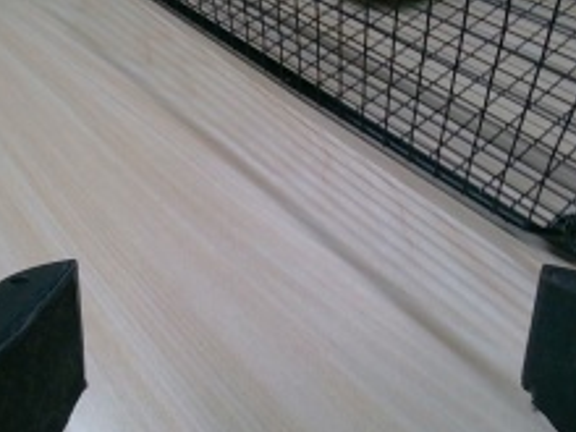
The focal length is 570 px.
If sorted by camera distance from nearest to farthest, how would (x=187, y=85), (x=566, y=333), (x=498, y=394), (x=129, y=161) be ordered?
1. (x=566, y=333)
2. (x=498, y=394)
3. (x=129, y=161)
4. (x=187, y=85)

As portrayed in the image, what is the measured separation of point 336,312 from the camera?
0.201 m

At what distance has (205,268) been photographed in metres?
0.219

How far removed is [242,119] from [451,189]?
10.1cm

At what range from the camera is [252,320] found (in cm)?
20.2

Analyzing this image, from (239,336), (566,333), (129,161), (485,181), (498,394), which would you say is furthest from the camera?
(129,161)

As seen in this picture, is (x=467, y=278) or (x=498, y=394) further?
(x=467, y=278)

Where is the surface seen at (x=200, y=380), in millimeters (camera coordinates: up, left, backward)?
(-56, 30, -189)

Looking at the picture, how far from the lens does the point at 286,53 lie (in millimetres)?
296

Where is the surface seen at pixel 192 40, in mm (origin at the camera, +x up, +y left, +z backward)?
(96, 53, -314)

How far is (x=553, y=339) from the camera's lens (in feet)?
0.311

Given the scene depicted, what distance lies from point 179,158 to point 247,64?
0.228ft

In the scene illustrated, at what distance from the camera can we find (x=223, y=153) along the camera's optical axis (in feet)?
0.842

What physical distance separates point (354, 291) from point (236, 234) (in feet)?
0.175

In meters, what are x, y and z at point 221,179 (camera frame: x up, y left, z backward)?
(0.016, 0.029, -0.247)

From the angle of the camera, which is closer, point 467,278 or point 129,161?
point 467,278

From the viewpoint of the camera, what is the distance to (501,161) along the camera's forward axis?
0.772ft

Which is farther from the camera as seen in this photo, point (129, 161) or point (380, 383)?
point (129, 161)

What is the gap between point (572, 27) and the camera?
279 mm

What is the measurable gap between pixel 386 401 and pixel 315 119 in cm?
13.4

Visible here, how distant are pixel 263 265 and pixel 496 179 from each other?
97 mm

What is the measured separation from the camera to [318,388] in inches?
7.25

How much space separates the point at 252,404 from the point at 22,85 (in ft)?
0.745
